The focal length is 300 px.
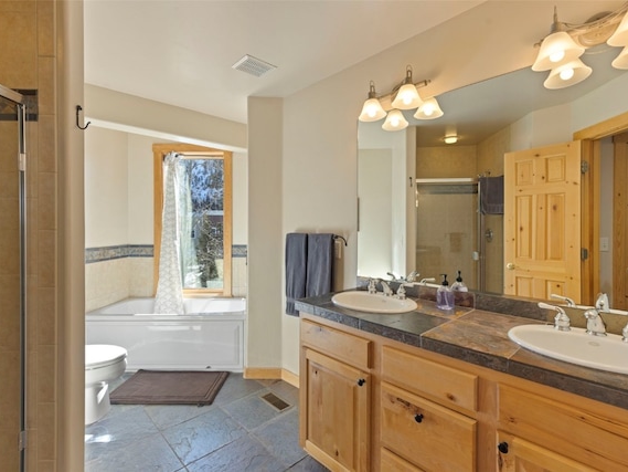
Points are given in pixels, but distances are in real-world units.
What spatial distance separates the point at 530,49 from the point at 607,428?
1515 millimetres

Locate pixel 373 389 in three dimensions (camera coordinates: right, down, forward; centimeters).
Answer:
(26, 67, 132)

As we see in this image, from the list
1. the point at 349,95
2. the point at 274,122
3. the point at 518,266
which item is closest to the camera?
the point at 518,266

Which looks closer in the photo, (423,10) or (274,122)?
(423,10)

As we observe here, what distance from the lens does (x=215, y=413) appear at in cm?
214

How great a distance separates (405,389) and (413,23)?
1871 millimetres

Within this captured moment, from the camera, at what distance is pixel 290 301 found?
7.91ft

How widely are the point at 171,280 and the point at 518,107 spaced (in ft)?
11.4

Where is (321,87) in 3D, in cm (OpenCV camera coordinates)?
(6, -113, 231)

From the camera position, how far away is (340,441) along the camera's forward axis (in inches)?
56.7

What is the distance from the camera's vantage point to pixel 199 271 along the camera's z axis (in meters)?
3.71

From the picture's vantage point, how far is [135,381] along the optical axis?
8.44 feet

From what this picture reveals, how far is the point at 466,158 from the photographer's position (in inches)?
63.7

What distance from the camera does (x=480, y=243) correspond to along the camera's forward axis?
5.14ft

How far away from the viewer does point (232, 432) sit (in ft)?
6.37

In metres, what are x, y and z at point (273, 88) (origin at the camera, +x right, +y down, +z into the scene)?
(-0.33, -1.18, 2.44)

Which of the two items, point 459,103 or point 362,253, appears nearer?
point 459,103

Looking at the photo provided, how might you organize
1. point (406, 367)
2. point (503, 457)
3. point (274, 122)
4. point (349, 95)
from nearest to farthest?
point (503, 457), point (406, 367), point (349, 95), point (274, 122)

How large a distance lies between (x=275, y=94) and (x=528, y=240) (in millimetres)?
2117

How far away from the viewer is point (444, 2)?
59.9 inches

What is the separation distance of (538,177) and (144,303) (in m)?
3.85

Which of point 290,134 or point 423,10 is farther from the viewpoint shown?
point 290,134

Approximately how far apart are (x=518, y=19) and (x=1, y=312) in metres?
2.43
